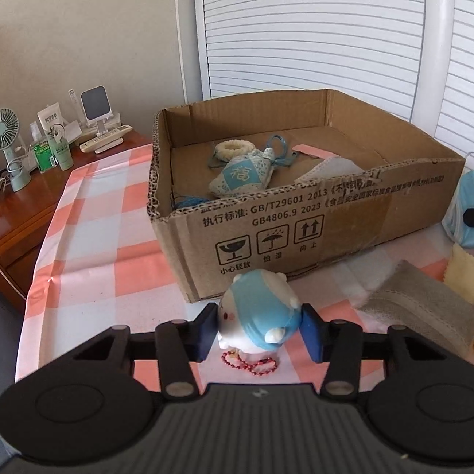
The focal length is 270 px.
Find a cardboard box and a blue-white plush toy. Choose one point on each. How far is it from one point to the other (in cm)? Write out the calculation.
Cardboard box: at (292, 229), depth ≈ 16.3 cm
Blue-white plush toy: at (259, 310), depth ≈ 12.7 cm
Offset in the image plane ≈ 4.5 cm
Depth offset = 16.3 − 12.7 = 3.6 cm
Total distance = √(offset in the image plane² + depth offset²) = √(4.5² + 3.6²) = 5.8 cm
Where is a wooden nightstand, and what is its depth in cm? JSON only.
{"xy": [30, 214], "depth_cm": 37.3}
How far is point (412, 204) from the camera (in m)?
0.190
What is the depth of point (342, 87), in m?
0.503
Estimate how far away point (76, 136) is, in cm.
55.3
